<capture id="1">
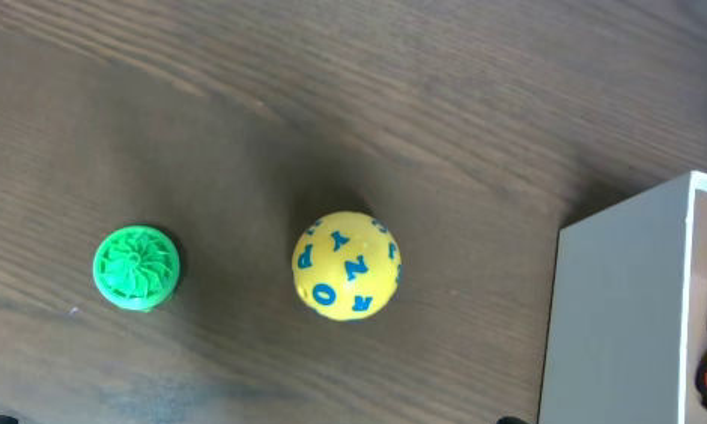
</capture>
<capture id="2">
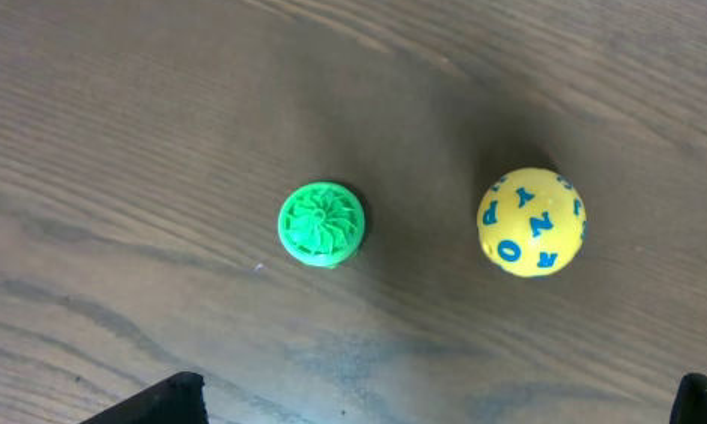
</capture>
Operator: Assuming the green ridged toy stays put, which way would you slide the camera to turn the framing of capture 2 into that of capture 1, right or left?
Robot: right
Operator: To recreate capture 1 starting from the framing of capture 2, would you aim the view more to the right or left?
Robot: right
